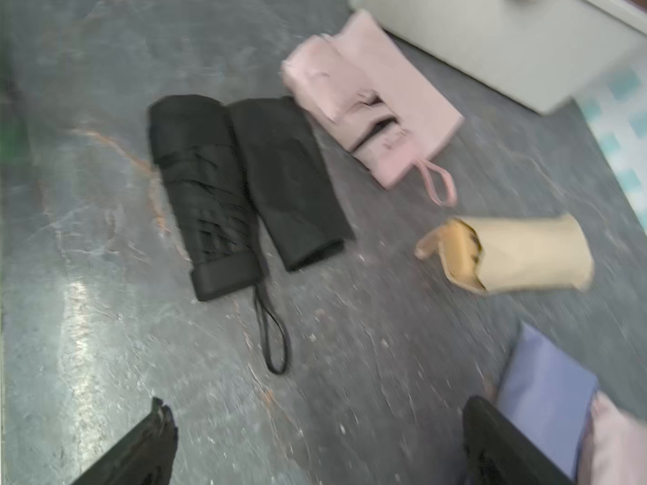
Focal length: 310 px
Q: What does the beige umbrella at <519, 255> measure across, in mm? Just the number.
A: 71
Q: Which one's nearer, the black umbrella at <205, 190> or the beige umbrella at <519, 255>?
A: black umbrella
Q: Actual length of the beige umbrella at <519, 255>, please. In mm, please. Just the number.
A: 190
